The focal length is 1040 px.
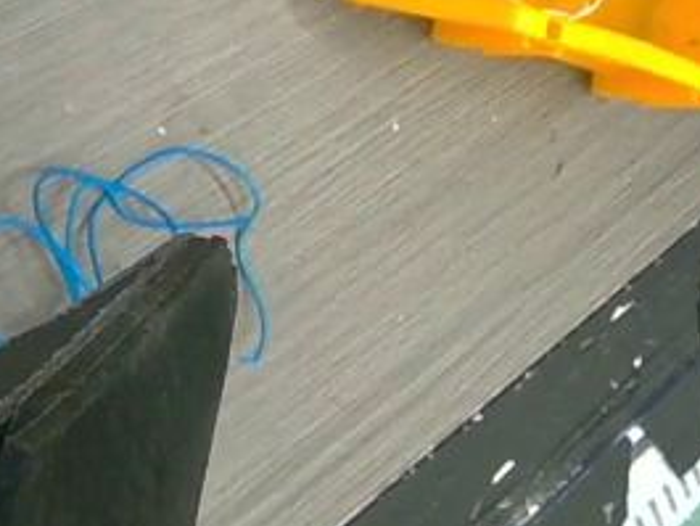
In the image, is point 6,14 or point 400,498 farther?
point 400,498

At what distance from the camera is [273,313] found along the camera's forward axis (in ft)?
1.32

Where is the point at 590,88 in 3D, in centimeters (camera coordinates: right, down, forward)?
(11.0, -7.9, 46.1)

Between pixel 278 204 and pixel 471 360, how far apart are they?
11.4cm

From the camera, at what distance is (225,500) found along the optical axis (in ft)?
1.33

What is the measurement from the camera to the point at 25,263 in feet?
1.17

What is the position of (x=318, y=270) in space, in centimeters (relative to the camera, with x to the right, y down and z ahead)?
(-1.1, 0.2, 41.0)

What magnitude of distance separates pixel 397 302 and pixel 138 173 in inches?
4.69

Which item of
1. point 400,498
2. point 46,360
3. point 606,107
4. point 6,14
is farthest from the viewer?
point 606,107

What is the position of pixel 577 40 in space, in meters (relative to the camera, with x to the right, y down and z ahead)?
(0.080, -0.078, 0.356)

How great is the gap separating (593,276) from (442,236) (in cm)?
8.8

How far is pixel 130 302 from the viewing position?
0.12m

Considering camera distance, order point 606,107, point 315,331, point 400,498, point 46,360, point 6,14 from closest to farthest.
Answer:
1. point 46,360
2. point 6,14
3. point 315,331
4. point 400,498
5. point 606,107

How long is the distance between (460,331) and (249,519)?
0.368 ft

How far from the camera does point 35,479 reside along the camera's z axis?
0.09 meters

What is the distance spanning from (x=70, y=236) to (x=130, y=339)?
26.2cm

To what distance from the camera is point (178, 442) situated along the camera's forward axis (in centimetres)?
12.9

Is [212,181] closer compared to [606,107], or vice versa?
[212,181]

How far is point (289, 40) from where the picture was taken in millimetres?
389

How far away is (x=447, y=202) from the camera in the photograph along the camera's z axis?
43.4cm

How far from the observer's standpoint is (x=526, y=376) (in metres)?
0.47

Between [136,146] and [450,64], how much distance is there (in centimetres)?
13.4

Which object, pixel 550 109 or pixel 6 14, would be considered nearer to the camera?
pixel 6 14
